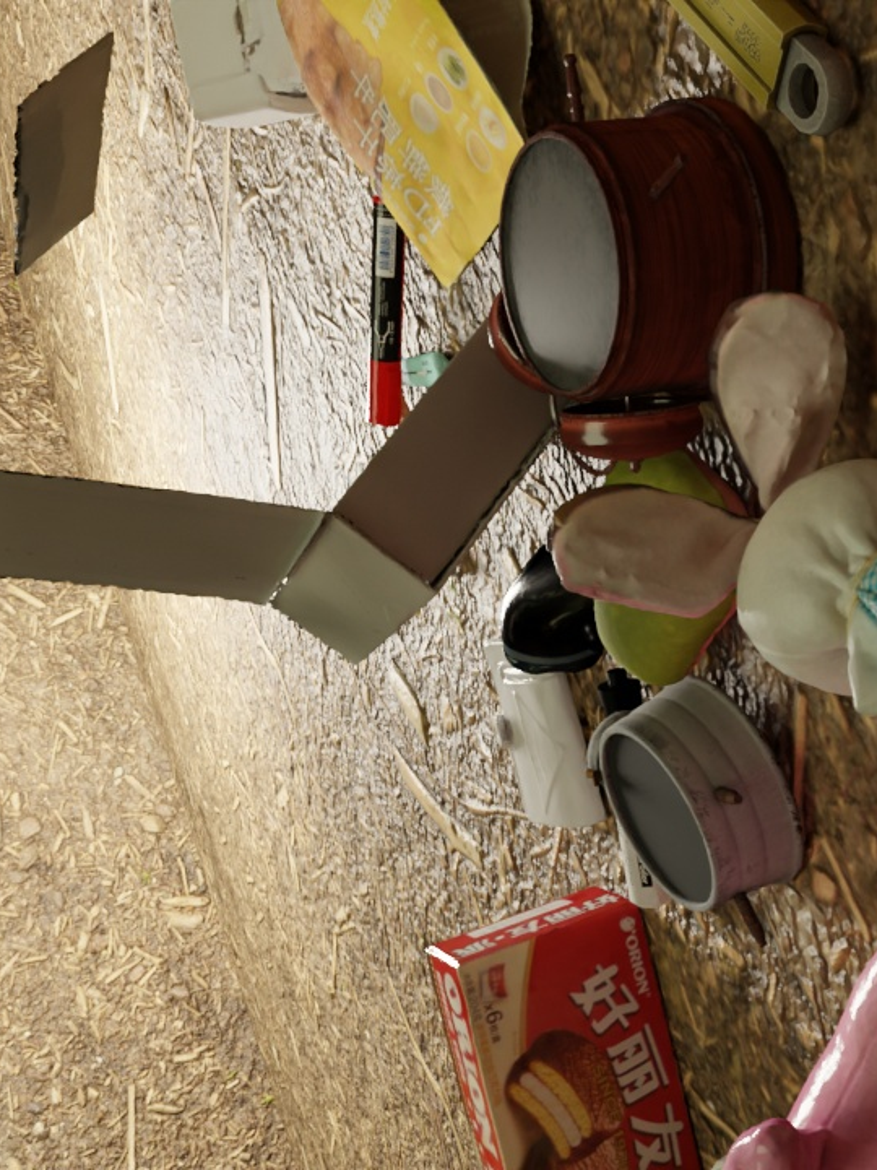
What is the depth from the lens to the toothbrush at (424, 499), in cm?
96.8
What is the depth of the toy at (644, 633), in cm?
64.3
